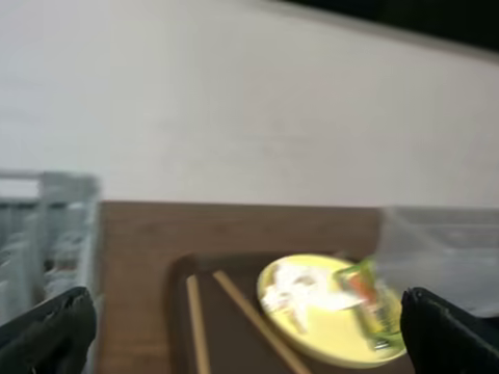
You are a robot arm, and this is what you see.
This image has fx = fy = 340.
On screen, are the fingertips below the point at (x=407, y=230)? Yep.
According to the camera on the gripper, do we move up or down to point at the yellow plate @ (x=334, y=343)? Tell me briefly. It's down.
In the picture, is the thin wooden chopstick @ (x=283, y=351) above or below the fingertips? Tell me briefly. In the picture, the thin wooden chopstick @ (x=283, y=351) is below the fingertips.
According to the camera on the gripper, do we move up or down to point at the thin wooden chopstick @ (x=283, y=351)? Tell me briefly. It's down.
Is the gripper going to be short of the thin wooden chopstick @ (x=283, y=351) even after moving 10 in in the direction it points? nope
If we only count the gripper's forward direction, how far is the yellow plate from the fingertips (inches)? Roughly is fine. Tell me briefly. About 7 in along the axis.
